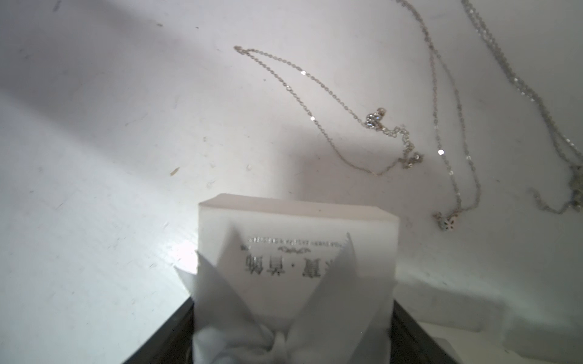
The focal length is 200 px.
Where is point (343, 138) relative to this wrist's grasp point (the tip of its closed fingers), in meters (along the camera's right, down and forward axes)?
(0.037, -0.077, 0.048)

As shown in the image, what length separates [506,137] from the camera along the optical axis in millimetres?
135

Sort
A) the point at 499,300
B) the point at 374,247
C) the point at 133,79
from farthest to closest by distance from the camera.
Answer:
the point at 133,79, the point at 499,300, the point at 374,247

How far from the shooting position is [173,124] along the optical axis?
15.3 cm

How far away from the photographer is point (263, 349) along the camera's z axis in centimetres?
7.1

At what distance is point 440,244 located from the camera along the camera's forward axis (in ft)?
0.45

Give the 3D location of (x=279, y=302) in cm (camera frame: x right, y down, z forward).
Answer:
(-0.4, 4.1, 7.3)

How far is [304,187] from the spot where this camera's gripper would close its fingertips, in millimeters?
68

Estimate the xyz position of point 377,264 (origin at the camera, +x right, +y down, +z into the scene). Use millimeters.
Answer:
(31, 28, 73)

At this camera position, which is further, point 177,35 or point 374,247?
point 177,35

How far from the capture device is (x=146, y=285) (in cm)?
15.3

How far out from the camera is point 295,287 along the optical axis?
0.07 meters

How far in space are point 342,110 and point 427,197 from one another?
0.08 meters

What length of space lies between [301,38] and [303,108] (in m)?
0.05

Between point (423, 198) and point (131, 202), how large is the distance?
0.692 feet

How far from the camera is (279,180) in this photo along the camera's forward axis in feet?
0.48

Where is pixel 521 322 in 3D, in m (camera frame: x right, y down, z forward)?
(0.150, 0.086, 0.132)

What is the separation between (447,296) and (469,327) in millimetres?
23

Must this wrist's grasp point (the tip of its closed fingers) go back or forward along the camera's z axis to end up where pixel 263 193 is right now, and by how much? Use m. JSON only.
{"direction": "forward", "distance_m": 0.052}

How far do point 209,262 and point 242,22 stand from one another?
0.15m

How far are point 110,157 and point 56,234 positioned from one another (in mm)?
71

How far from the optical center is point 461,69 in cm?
13.8

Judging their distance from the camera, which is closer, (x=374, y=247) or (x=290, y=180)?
(x=374, y=247)

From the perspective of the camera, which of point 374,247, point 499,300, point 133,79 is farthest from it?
point 133,79

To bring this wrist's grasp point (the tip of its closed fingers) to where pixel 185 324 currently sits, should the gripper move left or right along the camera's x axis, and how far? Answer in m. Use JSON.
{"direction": "left", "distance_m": 0.038}

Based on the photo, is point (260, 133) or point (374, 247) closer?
point (374, 247)

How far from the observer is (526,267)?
133mm
